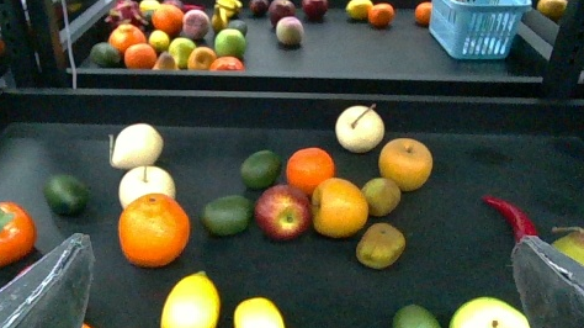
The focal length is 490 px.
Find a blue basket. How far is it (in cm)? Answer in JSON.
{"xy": [478, 14], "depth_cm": 132.1}
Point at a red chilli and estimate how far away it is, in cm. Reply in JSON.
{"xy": [511, 216], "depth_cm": 72.2}
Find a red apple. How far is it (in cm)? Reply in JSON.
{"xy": [283, 210], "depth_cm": 67.8}
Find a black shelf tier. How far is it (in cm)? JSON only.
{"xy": [345, 317], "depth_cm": 59.0}
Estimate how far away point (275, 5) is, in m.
1.64
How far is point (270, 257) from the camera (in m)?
0.68
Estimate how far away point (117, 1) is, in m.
1.69
